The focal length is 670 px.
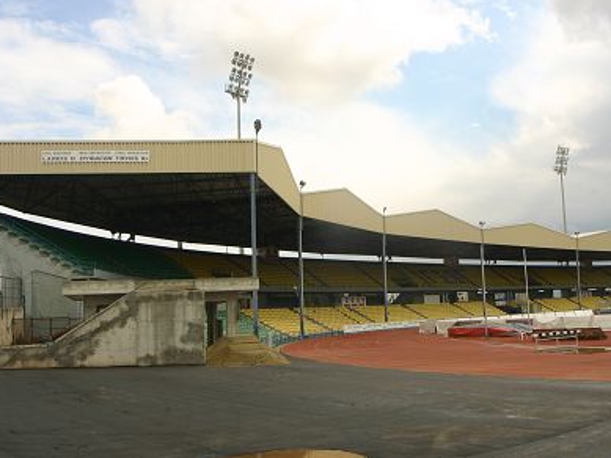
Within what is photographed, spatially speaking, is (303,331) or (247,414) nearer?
(247,414)

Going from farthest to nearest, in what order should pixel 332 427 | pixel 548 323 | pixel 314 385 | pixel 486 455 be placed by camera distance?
pixel 548 323 → pixel 314 385 → pixel 332 427 → pixel 486 455

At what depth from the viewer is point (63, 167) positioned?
40931 mm

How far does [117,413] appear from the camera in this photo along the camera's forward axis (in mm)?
15176

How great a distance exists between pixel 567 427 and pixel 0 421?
11.1 metres

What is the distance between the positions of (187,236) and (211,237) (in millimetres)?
3093

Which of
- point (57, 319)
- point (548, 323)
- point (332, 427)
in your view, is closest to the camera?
point (332, 427)

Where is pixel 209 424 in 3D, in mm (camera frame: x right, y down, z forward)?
(-1843, 3799, 13295)

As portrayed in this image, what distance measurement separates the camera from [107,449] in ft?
35.8

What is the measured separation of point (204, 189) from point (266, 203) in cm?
588

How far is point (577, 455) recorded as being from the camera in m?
9.04

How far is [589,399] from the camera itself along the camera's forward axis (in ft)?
49.2

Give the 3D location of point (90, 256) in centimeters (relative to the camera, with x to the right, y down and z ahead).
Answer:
(-1599, 205, 5169)

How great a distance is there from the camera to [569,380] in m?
19.5

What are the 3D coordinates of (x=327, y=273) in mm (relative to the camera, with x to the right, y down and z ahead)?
(2614, 5207, 78126)

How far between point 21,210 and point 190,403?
4365cm

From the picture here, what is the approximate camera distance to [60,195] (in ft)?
166

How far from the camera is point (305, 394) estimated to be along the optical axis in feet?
59.5

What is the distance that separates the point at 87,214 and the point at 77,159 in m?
18.0

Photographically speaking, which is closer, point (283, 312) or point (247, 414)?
point (247, 414)

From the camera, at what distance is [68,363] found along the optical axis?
28798 millimetres

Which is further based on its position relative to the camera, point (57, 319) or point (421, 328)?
point (421, 328)

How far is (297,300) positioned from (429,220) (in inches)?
648
